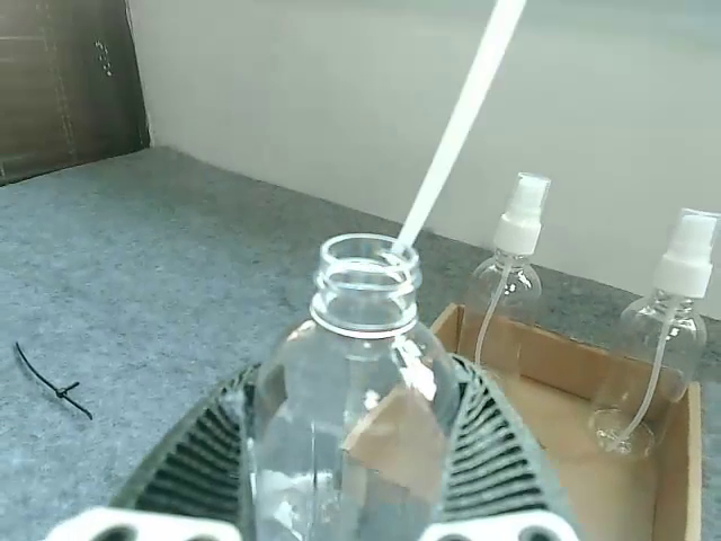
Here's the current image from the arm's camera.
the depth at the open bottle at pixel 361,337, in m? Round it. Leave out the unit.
0.10
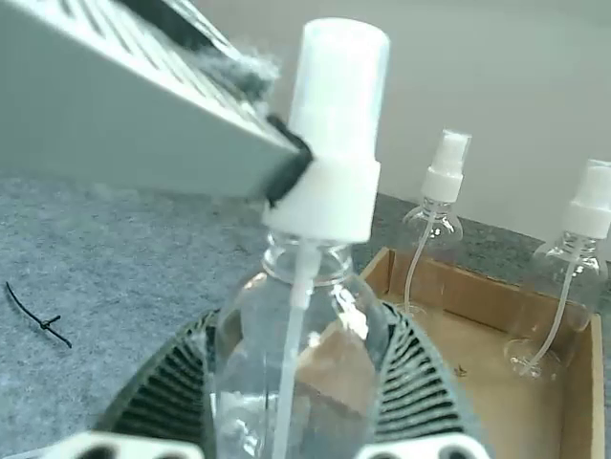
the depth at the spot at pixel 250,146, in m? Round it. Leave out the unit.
0.07
